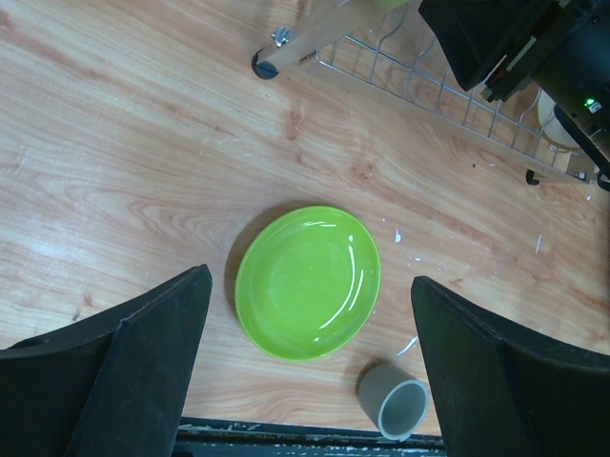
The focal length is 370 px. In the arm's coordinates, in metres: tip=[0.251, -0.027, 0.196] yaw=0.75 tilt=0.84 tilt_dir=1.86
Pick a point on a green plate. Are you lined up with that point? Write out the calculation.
Green plate: at (310, 271)
Going straight down, the gripper lands at: (214, 223)
Offset right in the image ≈ 0.089 m
Offset up in the image ≈ -0.049 m
Image right, in the arm's axes = (cos(yaw), sin(yaw)) = (cos(0.75), sin(0.75)) = (0.732, 0.682)
Image up, in the arm's axes = (-sin(yaw), cos(yaw)) = (-0.682, 0.732)
Move = offset right · image right + offset up · image up = 0.089 · (0.732, 0.682) + (-0.049) · (-0.682, 0.732) = (0.099, 0.025) m
Target = tip + move = (0.251, -0.027) + (0.099, 0.025) = (0.350, -0.002) m
Distance to move = √(0.099² + 0.025²) = 0.102 m
Lined up (within 0.02 m)? 0.102 ≥ 0.02, so no
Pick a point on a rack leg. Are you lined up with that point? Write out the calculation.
Rack leg: at (334, 18)
Going straight down, the gripper lands at: (214, 223)
Offset right in the image ≈ 0.042 m
Offset up in the image ≈ 0.127 m
Image right, in the arm's axes = (cos(yaw), sin(yaw)) = (cos(0.75), sin(0.75)) = (0.732, 0.682)
Image up, in the arm's axes = (-sin(yaw), cos(yaw)) = (-0.682, 0.732)
Move = offset right · image right + offset up · image up = 0.042 · (0.732, 0.682) + 0.127 · (-0.682, 0.732) = (-0.056, 0.122) m
Target = tip + move = (0.251, -0.027) + (-0.056, 0.122) = (0.195, 0.095) m
Distance to move = √((-0.056)² + 0.122²) = 0.134 m
Lined up (within 0.02 m)? 0.134 ≥ 0.02, so no
